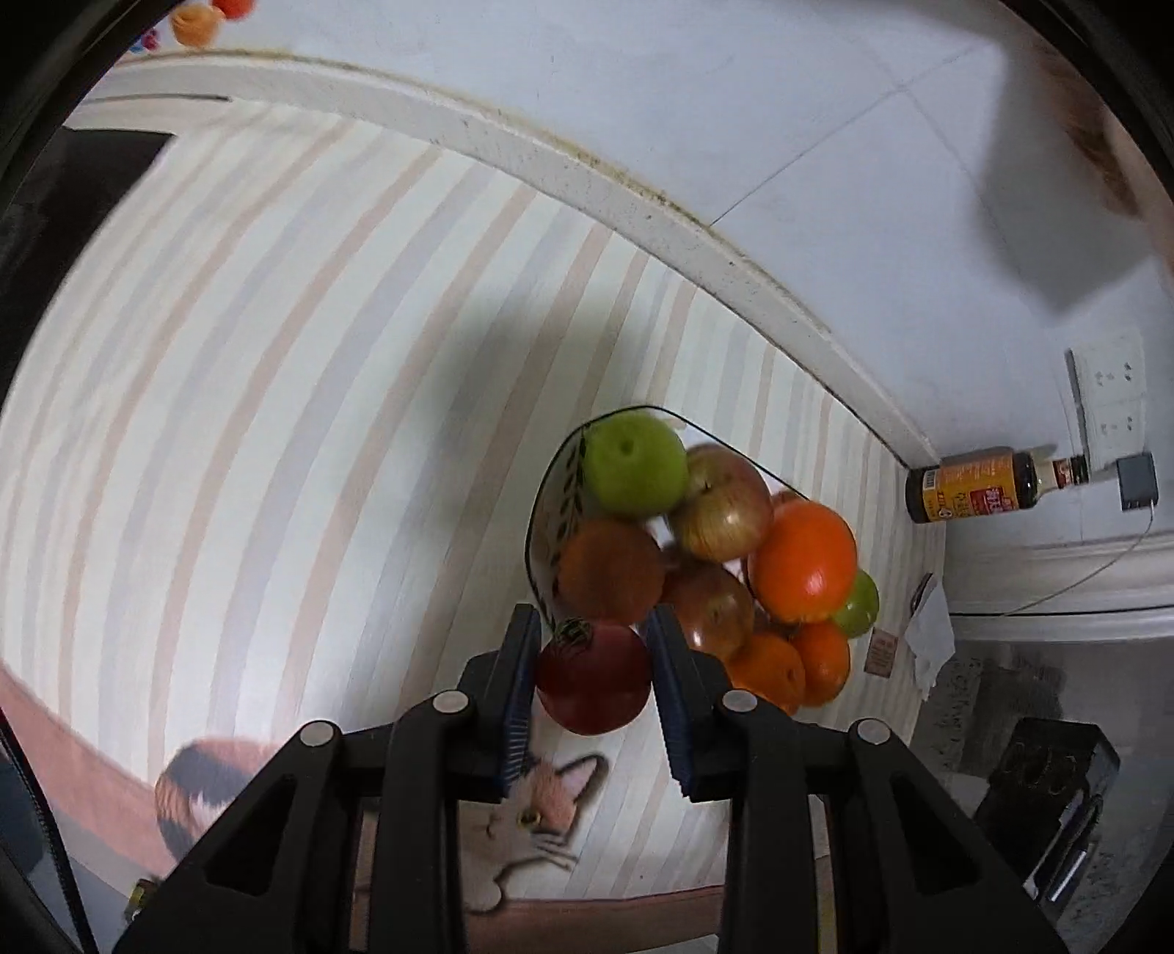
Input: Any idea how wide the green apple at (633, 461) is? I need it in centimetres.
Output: about 5.2cm
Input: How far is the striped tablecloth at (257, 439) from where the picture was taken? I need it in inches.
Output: about 7.2in
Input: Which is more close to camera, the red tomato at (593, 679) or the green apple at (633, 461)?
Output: the red tomato
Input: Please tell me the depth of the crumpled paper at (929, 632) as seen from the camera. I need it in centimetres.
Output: about 41.6cm
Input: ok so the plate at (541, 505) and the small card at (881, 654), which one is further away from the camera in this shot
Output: the small card
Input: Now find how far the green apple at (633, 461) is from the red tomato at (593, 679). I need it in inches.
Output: about 4.7in
